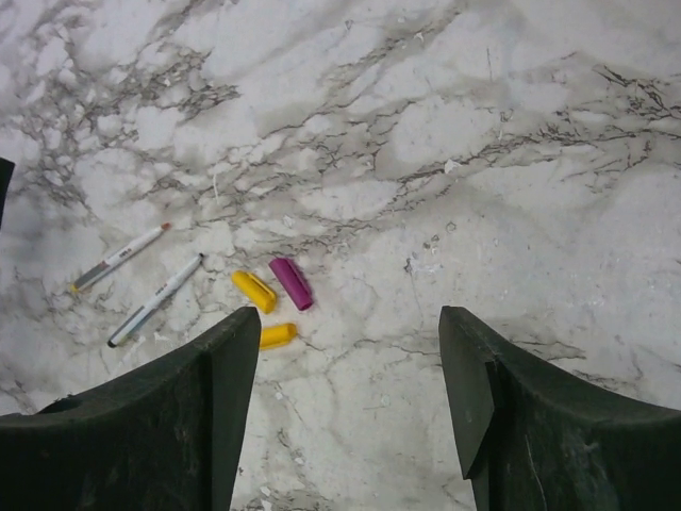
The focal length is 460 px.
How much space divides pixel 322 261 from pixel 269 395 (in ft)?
0.340

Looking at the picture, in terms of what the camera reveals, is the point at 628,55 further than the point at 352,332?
No

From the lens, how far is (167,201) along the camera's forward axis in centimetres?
40.4

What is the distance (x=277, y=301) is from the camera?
13.15 inches

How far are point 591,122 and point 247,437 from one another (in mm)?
302

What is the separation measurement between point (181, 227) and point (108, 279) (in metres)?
0.103

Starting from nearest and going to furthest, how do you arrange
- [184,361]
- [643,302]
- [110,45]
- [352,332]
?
[184,361], [643,302], [352,332], [110,45]

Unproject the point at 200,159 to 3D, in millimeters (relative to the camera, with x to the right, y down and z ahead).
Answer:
(-114, -79, 388)

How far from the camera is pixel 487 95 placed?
269 mm

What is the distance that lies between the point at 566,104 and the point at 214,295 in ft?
0.910

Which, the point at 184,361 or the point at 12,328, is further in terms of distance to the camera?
the point at 12,328

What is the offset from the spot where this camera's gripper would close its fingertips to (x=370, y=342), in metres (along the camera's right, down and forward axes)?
(0.016, 0.036, 0.145)

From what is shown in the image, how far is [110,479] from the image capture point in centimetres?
6.4

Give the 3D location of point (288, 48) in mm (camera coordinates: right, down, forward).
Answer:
(-38, -156, 351)

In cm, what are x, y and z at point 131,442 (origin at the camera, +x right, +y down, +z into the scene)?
(-3.1, 2.8, 6.9)

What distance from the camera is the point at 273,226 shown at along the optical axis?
34.2cm

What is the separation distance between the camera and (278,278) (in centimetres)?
32.4

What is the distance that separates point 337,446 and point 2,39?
625mm

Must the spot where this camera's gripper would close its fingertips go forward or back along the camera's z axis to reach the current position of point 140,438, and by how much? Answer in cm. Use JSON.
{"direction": "back", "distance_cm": 7.7}

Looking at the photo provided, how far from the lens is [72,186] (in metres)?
0.478

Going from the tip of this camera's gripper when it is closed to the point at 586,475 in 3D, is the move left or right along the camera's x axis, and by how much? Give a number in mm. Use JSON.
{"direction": "right", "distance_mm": 27}

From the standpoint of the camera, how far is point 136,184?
42.7 cm

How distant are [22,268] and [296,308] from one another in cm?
36.0

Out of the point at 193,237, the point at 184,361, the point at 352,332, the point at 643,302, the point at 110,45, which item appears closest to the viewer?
the point at 184,361

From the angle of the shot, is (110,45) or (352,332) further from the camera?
(110,45)

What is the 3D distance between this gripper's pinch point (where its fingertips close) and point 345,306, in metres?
0.157

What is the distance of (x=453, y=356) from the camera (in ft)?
0.413
